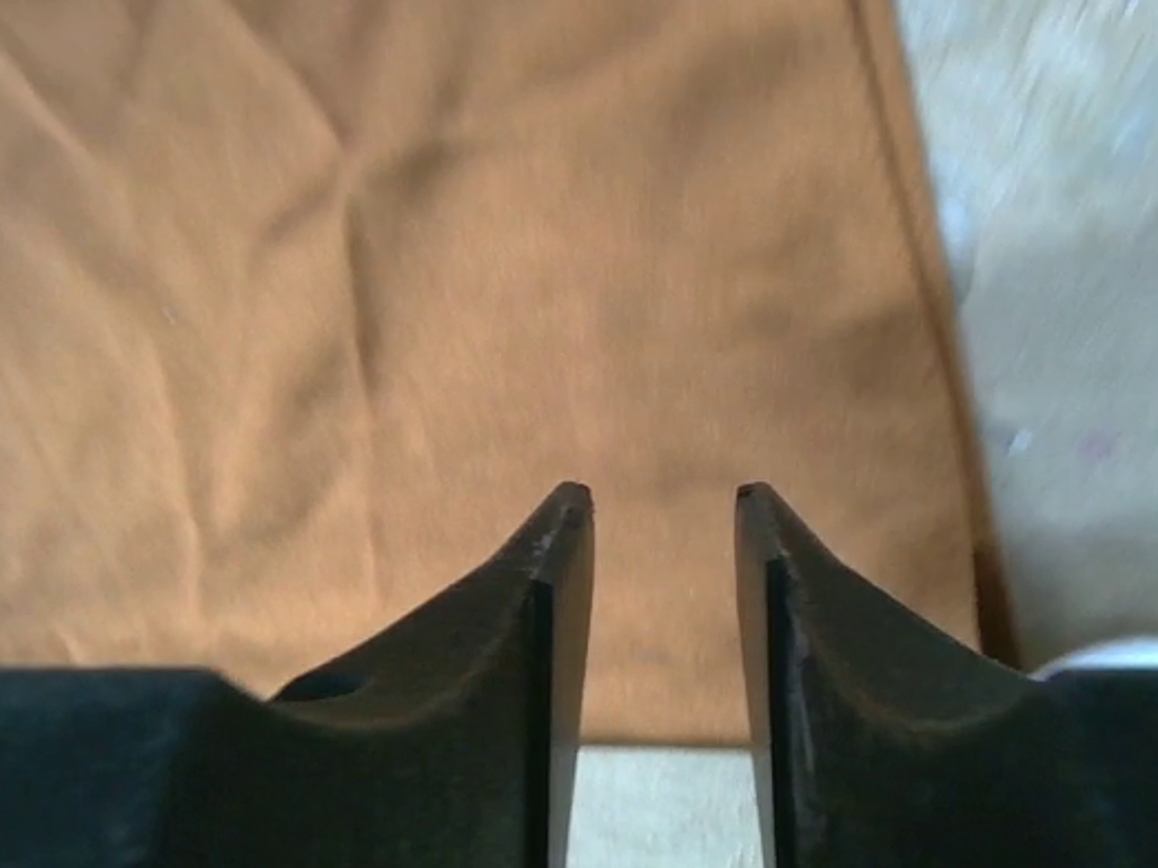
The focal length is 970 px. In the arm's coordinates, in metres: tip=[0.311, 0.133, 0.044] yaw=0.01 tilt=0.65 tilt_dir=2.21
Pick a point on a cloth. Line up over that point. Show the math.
Cloth: pixel (318, 198)
Spot straight below the gripper: (739, 423)
Gap right in the image ≈ -0.091 m
Gap up in the image ≈ 0.036 m
Image right, in the arm's axes = (cos(yaw), sin(yaw)) = (cos(0.01), sin(0.01)) = (1.000, 0.010)
Image up, in the arm's axes = (-sin(yaw), cos(yaw)) = (-0.010, 1.000)
Move = gap right × image right + gap up × image up = -0.091 × (1.000, 0.010) + 0.036 × (-0.010, 1.000) = (-0.091, 0.035) m
New position = tip + move = (0.311, 0.133) + (-0.091, 0.035) = (0.220, 0.168) m
Length of the move = √((-0.091)² + 0.035²) = 0.097 m
Lined up before moving (within 0.02 m)? 0.097 ≥ 0.02, so no
